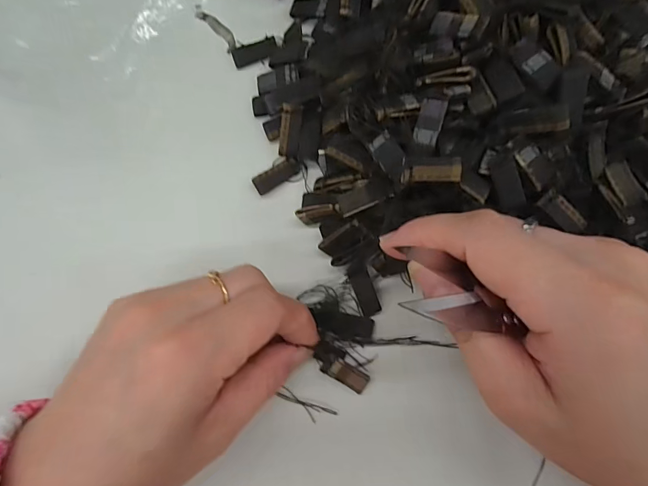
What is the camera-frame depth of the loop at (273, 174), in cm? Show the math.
Opposite edges: (255, 188), (298, 162)
Physical size across the view: about 2.5 cm
Size in the image = sqrt((298 - 255)^2 + (188 - 162)^2) = 50 px
Focal length: about 400 px
Depth = focal length * physical size / size in the image = 400 * 2.5 / 50 = 20.0 cm
